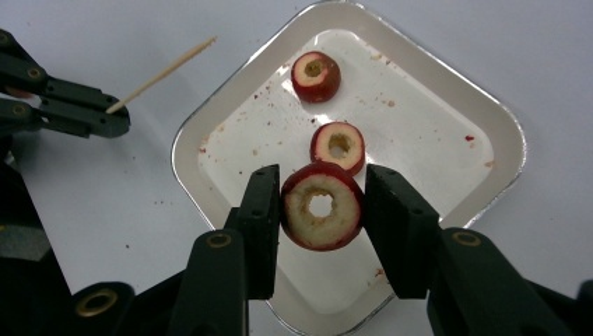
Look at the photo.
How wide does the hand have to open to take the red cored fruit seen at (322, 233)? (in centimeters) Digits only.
2
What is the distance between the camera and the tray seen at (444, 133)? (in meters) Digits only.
0.16
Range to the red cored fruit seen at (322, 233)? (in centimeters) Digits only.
8
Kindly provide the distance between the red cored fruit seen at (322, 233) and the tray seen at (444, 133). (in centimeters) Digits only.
11
